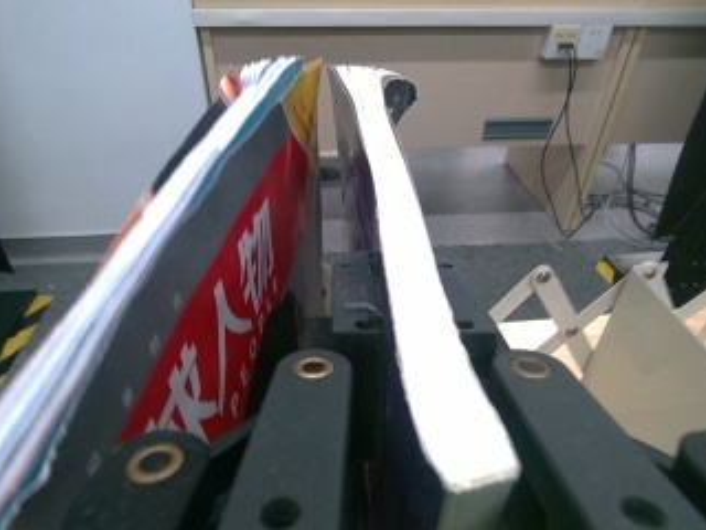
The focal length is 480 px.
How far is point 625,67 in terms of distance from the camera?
138.2 centimetres

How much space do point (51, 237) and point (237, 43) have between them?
879mm

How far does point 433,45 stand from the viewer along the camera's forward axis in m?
1.29

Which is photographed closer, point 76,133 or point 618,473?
point 618,473

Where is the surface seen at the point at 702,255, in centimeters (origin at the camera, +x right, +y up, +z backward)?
(100.9, 2.9, -139.2)

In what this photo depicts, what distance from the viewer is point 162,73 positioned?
1.25 metres

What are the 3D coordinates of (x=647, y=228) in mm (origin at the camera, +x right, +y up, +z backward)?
(1050, 130, -1718)

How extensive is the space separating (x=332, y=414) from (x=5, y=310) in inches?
64.45

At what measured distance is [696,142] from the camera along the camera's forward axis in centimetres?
132.5

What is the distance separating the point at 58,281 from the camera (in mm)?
1465

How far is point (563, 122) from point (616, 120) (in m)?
0.17

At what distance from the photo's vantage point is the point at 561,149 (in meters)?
1.58

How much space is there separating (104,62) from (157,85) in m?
0.14

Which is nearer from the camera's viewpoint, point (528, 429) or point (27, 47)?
point (528, 429)

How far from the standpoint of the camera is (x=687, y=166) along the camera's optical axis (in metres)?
1.37

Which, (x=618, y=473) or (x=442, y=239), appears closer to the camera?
(x=618, y=473)

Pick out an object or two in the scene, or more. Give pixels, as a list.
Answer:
- red-covered magazine (206, 288)

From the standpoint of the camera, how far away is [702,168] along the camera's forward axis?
132.2 centimetres
